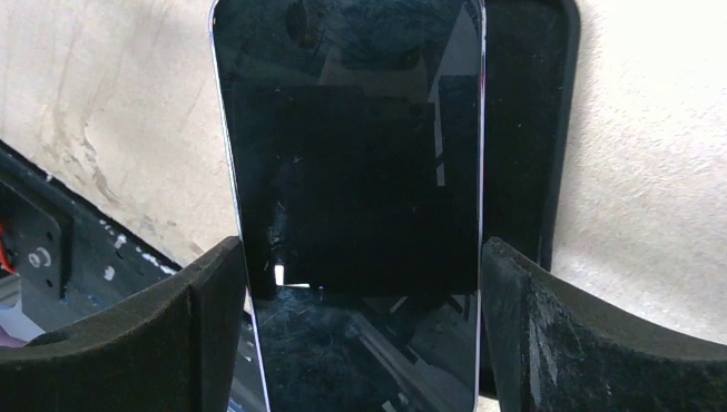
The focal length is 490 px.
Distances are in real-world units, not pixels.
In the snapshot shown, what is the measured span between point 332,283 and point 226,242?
33 mm

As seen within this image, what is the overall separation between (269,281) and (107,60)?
166 mm

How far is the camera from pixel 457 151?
0.436 feet

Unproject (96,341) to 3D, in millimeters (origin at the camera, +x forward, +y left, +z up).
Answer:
(73, 40, -20)

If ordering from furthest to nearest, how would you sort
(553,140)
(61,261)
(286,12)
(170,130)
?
(61,261), (170,130), (553,140), (286,12)

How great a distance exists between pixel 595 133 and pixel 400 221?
0.068 m

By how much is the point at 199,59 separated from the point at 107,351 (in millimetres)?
171

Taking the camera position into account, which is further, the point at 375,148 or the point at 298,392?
the point at 298,392

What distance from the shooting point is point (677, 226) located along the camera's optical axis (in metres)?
0.148

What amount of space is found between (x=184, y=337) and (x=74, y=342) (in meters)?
0.026

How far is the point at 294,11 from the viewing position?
12.1cm

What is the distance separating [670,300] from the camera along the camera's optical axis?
0.157 m

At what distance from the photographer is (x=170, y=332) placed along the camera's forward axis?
3.51 inches

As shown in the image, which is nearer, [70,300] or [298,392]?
[298,392]

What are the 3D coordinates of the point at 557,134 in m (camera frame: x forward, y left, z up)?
(0.145, -0.059, 0.022)

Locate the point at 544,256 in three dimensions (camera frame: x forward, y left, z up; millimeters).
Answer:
(165, -62, -17)

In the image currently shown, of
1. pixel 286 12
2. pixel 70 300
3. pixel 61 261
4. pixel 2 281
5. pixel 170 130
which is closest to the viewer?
pixel 286 12

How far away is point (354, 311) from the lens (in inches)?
5.86

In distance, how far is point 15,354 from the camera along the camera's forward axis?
0.062m

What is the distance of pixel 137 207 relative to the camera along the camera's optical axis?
0.270 m

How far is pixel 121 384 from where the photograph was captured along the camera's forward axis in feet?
0.236

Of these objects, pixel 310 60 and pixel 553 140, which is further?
pixel 553 140
